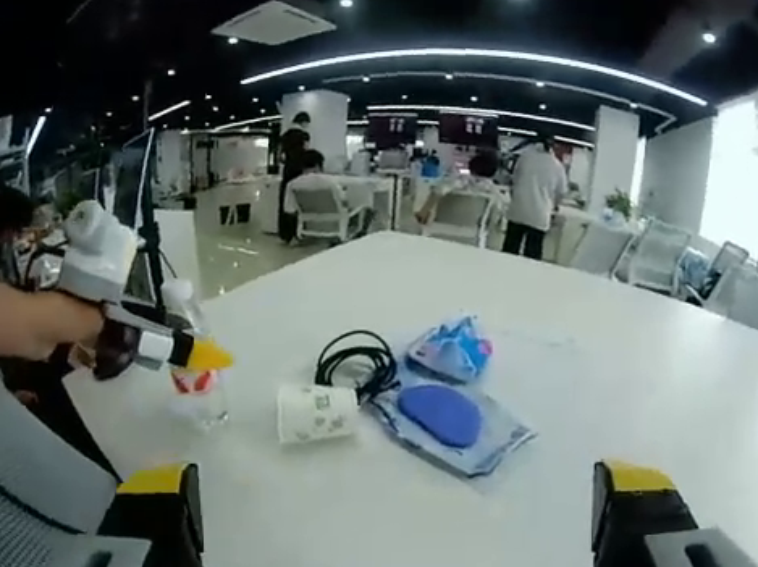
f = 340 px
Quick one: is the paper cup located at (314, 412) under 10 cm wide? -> yes
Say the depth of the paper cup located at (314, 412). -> around 32.7 cm
